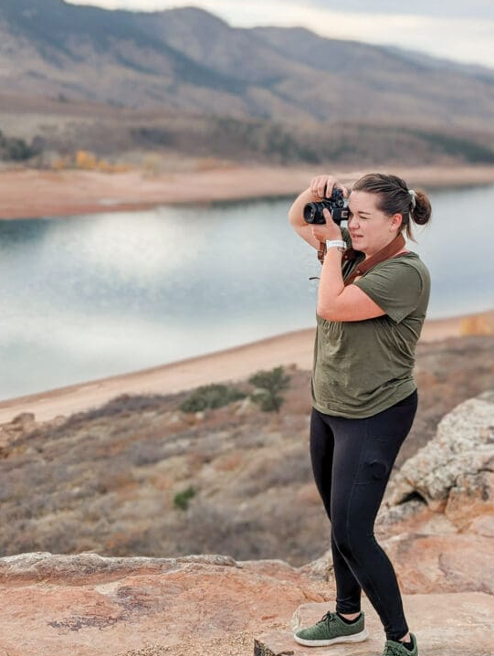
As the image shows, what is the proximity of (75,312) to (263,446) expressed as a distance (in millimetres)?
11816

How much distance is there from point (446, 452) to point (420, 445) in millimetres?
3181

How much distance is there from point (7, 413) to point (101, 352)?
6.85 meters

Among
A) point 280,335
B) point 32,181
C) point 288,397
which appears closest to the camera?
point 288,397

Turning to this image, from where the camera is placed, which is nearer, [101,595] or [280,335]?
[101,595]

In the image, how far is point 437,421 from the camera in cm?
1098

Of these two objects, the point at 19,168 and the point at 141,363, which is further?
the point at 19,168

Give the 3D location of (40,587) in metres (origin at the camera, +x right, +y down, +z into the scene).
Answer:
(-1.16, 1.46, 5.04)

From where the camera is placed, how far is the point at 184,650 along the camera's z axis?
4.34m

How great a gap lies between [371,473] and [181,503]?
6.87m

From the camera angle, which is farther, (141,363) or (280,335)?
(280,335)

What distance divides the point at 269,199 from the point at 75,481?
4716 cm

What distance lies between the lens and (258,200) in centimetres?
5540

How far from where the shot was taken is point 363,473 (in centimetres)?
299

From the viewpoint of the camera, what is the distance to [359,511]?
3004 mm

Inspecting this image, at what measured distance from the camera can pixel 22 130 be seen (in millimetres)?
62650

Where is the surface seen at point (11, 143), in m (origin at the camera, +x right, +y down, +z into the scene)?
(-14.31, -11.18, 53.50)

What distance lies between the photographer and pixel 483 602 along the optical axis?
4173mm

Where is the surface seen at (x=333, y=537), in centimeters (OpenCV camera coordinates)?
(30, 72, 311)

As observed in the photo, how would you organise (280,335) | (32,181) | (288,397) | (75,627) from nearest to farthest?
(75,627)
(288,397)
(280,335)
(32,181)

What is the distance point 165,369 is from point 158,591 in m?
13.8

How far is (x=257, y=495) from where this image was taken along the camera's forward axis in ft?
32.9

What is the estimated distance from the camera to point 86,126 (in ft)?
224
